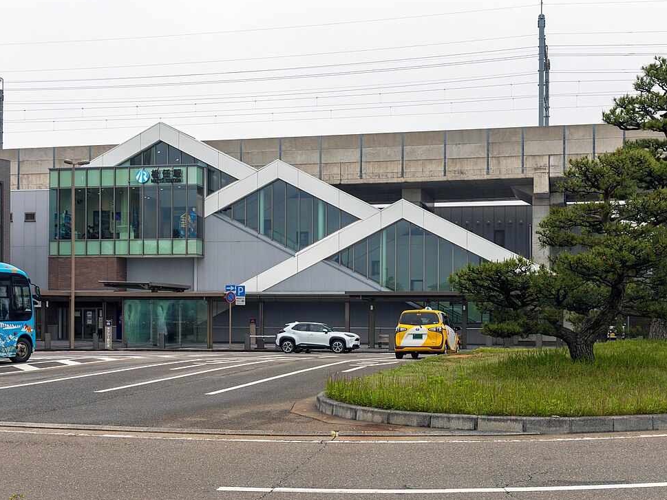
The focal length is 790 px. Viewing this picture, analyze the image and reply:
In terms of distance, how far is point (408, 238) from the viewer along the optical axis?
44.8 metres

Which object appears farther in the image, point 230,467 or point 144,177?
point 144,177

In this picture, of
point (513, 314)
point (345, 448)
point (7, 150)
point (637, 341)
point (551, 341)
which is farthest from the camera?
point (7, 150)

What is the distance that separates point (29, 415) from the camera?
1298 centimetres

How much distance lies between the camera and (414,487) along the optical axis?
23.7 feet

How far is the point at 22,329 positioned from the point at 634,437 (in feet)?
65.1

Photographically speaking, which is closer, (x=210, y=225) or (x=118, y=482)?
(x=118, y=482)

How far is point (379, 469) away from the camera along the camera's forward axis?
8115 mm

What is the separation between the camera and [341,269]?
4556 centimetres

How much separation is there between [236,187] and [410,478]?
43902 millimetres

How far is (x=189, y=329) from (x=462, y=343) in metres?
15.3

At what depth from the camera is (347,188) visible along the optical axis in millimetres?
56275

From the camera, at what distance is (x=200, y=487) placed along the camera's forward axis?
7.30 metres

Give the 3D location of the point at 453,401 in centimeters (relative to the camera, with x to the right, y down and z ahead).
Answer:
(182, 231, 1189)

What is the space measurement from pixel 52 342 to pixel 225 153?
663 inches

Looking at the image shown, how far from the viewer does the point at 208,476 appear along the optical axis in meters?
7.81

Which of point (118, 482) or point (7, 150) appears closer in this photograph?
point (118, 482)

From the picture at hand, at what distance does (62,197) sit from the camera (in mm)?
52147

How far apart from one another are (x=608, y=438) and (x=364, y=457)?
338 centimetres

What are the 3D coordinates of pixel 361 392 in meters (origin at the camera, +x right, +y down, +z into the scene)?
(0.46, 2.37, 13.03)

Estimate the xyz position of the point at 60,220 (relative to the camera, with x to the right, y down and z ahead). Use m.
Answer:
(-17.96, -1.94, 52.20)

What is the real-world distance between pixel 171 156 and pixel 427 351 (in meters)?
30.5

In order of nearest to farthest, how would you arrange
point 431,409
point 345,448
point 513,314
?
point 345,448, point 431,409, point 513,314
